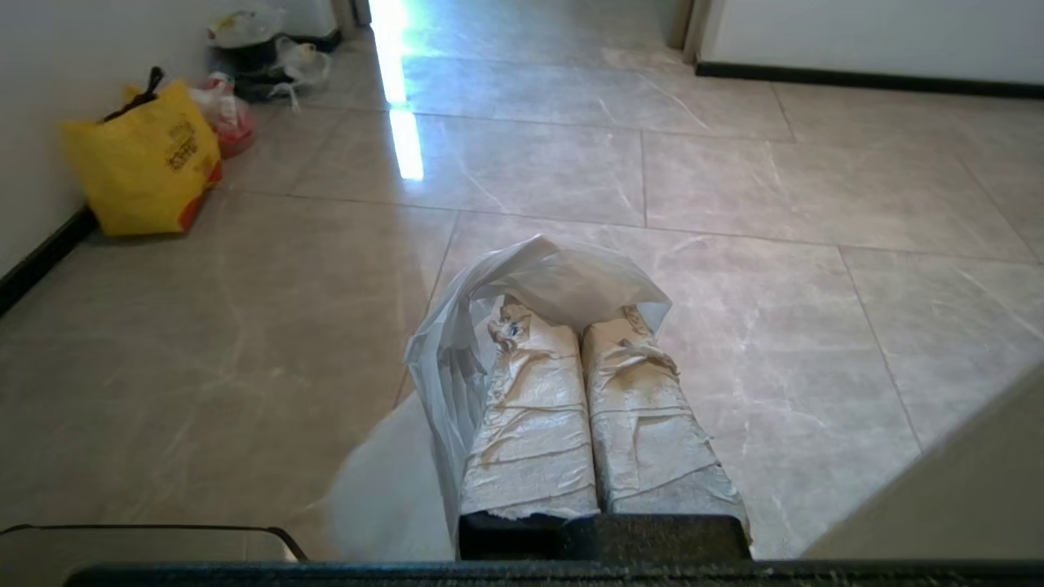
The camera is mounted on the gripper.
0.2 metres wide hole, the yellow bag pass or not no
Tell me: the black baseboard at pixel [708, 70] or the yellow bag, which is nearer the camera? yellow bag
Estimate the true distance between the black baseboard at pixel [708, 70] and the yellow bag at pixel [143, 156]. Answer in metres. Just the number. 1.54
